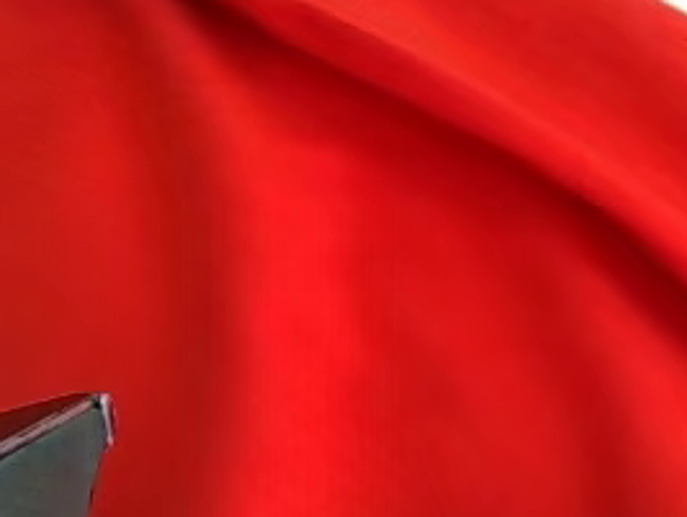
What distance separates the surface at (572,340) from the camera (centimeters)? Maybe 14.8 cm.
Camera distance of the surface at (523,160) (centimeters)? Roughly 16.6 cm from the viewpoint.
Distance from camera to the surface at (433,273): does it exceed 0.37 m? nope
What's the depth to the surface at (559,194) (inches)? The surface at (559,194) sits about 6.4 in away.
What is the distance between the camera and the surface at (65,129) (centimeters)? Close to 17.0 cm.
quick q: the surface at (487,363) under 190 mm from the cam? yep
